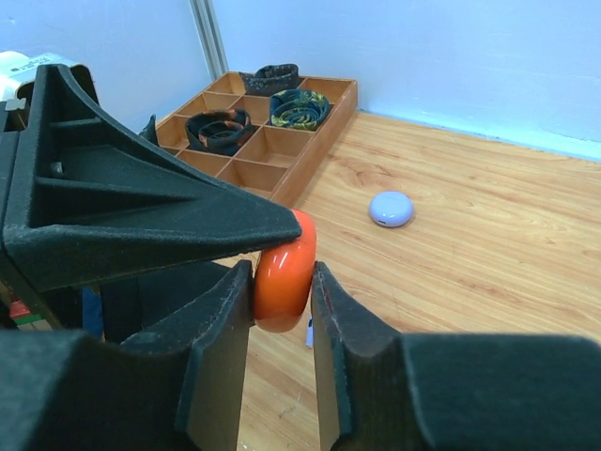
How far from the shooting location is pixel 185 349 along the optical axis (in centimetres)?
6.4

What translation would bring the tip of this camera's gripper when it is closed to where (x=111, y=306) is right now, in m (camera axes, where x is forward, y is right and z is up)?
(0.010, -0.075, -0.017)

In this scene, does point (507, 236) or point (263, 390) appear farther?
point (507, 236)

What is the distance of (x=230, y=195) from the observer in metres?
0.126

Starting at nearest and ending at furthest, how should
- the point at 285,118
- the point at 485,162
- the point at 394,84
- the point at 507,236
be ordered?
the point at 507,236, the point at 485,162, the point at 285,118, the point at 394,84

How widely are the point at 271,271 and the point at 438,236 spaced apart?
32.2 centimetres

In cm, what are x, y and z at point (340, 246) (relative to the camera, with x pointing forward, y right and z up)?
(40.8, 4.8, -2.6)

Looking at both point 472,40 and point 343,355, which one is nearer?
point 343,355

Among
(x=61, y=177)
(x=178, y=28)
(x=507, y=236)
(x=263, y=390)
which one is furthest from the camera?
(x=178, y=28)

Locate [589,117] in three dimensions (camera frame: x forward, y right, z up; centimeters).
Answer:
(46.4, 37.4, 13.5)

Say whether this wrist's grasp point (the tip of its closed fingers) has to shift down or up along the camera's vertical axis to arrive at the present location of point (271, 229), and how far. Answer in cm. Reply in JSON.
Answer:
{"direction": "up", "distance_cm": 1.7}

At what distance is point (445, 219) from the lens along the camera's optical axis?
419 mm

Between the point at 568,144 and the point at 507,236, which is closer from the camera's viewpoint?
the point at 507,236

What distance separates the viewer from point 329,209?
454 millimetres

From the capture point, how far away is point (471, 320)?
1.068 feet

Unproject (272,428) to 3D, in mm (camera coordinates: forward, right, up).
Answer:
(281, -19, -159)

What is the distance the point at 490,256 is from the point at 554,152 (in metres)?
0.228

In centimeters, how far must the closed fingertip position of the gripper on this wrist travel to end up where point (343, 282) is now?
23.3

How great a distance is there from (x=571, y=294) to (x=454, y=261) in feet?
0.336

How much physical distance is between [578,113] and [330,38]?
1.238 ft

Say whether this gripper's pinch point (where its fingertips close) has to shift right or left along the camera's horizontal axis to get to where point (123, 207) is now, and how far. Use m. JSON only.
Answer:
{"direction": "left", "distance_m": 0.048}

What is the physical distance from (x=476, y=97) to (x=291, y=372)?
1.520ft

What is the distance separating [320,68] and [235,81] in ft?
0.547

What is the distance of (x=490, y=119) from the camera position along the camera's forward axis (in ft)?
1.762

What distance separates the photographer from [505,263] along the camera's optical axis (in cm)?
36.5

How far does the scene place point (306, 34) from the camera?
2.053 feet

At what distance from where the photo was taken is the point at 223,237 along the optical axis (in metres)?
0.112
